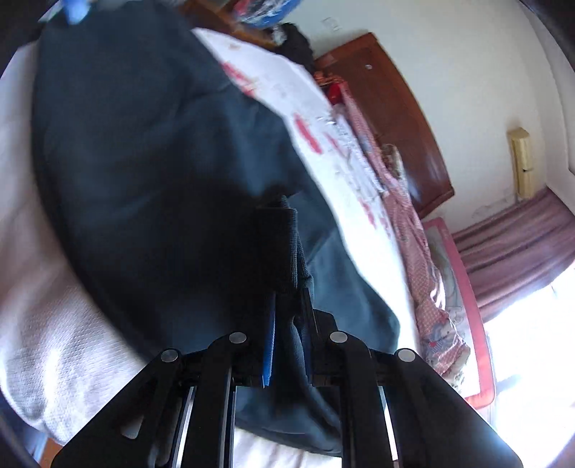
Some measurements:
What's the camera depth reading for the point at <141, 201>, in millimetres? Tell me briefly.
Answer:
Roughly 111 mm.
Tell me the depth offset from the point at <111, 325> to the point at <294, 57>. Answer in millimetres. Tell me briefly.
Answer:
933 mm farther.
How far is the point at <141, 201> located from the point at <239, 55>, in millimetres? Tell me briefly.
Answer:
It's about 459 mm.
